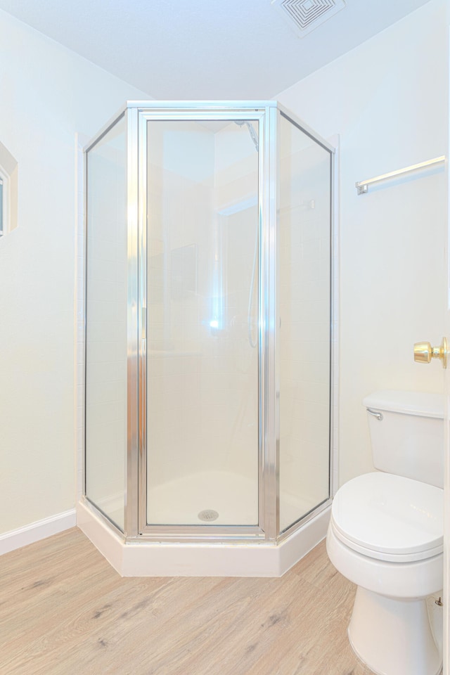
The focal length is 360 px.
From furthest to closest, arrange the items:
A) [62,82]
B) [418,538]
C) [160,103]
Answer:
[62,82], [160,103], [418,538]

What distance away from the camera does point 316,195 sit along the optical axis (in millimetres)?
1869

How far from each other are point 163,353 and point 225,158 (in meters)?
1.02

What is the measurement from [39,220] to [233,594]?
1884 millimetres

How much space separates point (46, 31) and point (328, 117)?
4.82ft

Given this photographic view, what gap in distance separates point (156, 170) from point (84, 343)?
37.9 inches

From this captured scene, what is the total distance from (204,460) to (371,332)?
3.69ft

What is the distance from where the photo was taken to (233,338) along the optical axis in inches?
75.9

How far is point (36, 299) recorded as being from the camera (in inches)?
70.7

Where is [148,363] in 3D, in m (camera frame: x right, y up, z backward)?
(-0.35, -0.12, -1.65)

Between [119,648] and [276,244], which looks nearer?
[119,648]

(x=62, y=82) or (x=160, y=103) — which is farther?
(x=62, y=82)

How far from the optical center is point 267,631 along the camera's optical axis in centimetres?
126

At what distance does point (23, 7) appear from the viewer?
162 centimetres

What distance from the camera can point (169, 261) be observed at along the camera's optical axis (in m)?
1.85

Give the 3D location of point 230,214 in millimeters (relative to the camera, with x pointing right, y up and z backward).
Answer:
(32, 651, -1923)

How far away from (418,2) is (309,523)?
2406 mm

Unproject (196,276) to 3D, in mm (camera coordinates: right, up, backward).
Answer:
(-155, 330, -1979)

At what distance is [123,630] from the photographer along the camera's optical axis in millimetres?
1264

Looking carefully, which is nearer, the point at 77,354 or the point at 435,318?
the point at 435,318

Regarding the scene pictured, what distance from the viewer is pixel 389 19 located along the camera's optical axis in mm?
1687

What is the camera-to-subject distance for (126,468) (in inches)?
62.7

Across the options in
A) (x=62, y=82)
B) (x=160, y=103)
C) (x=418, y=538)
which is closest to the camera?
(x=418, y=538)
